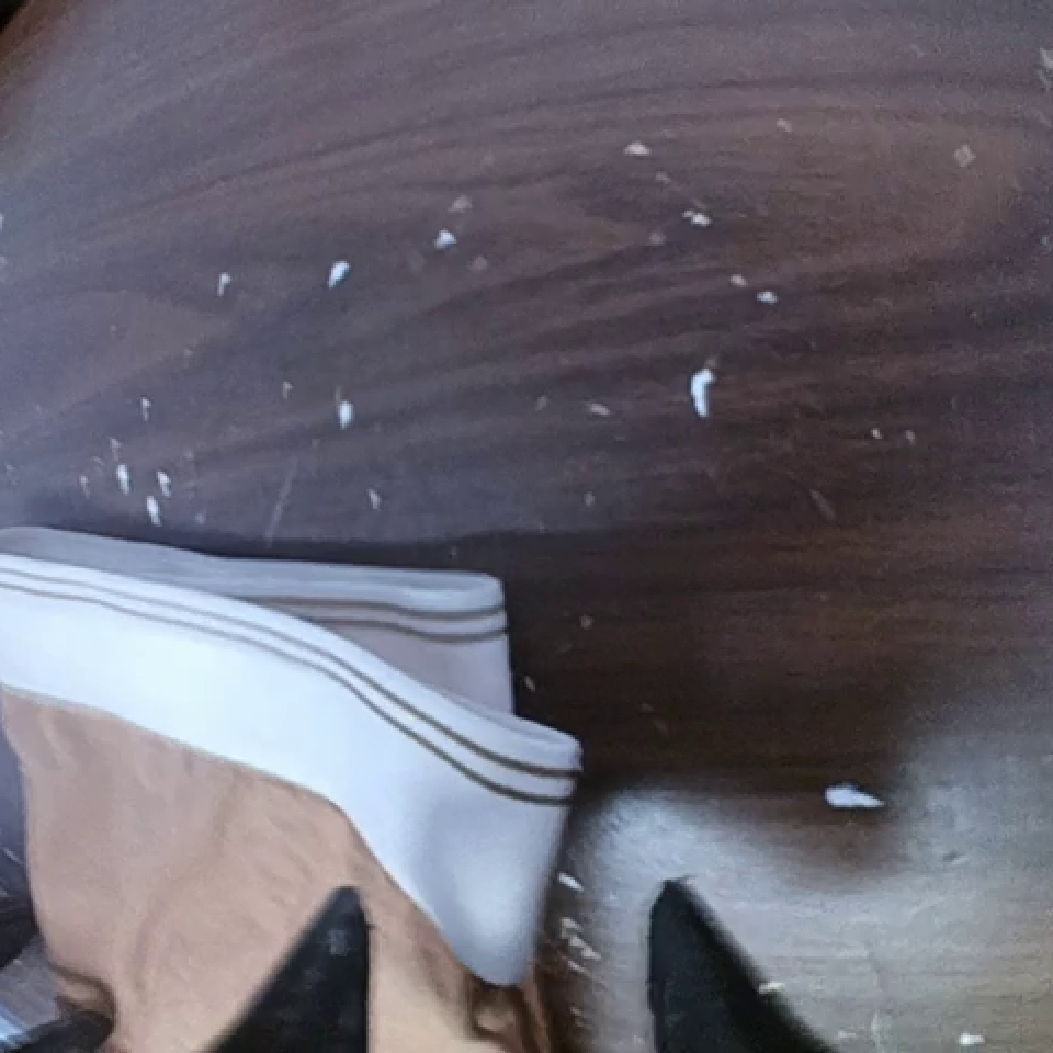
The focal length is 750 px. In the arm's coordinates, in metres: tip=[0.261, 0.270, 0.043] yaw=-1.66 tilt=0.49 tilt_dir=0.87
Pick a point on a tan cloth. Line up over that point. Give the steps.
Tan cloth: pixel (183, 865)
Where the gripper would land: (540, 874)
Gap right in the image: about -0.087 m
Gap up in the image: about -0.029 m
Image right, in the arm's axes = (cos(yaw), sin(yaw)) = (cos(-1.66), sin(-1.66)) = (-0.089, -0.996)
Image up, in the arm's axes = (-sin(yaw), cos(yaw)) = (0.996, -0.089)
Move = gap right * image right + gap up * image up = -0.087 * (-0.089, -0.996) + (-0.029) * (0.996, -0.089) = (-0.021, 0.089) m
Goal = tip + move = (0.261, 0.270) + (-0.021, 0.089) = (0.240, 0.359) m
Length of the move = sqrt((-0.021)^2 + 0.089^2) = 0.091 m
Lined up to begin with (within 0.02 m)? 0.091 >= 0.02, so no
